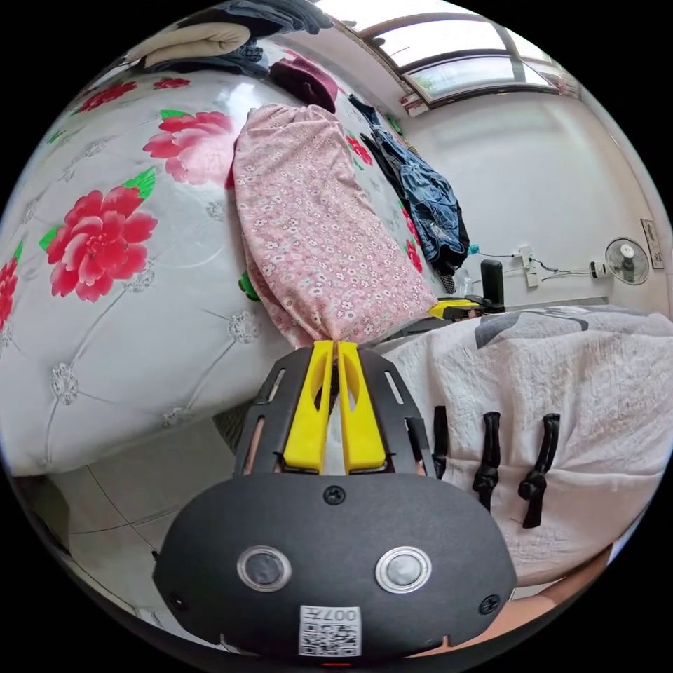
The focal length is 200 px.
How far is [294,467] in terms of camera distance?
2.37 inches

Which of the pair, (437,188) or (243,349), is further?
(437,188)

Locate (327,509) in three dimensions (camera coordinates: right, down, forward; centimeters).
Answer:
(-0.3, 4.6, 4.2)

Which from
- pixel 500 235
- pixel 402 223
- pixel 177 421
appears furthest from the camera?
pixel 500 235

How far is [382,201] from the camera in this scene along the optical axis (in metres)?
0.521

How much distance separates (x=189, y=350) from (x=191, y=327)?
2.0 centimetres

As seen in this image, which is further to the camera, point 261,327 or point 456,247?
point 456,247

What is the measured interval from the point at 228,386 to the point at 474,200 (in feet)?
6.682

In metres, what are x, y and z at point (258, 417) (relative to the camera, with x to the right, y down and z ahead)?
(-0.032, 0.030, 0.073)

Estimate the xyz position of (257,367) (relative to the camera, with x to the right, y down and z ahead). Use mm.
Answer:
(-84, 27, 195)

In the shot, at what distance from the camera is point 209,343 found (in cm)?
16.2

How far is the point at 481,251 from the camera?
1.301 m

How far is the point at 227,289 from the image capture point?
17.9 cm

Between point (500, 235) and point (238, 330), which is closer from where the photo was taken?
point (238, 330)

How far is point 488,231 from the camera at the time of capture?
1.206 meters

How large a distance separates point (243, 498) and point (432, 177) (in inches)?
50.31

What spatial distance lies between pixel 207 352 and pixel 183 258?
0.098 metres

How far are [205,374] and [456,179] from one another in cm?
213.9

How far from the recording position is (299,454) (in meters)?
0.062

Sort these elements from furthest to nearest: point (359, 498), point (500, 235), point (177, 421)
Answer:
point (500, 235) > point (177, 421) > point (359, 498)

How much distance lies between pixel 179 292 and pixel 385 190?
2.335 ft

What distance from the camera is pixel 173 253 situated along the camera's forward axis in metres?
0.141

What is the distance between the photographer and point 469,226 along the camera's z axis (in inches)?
51.09
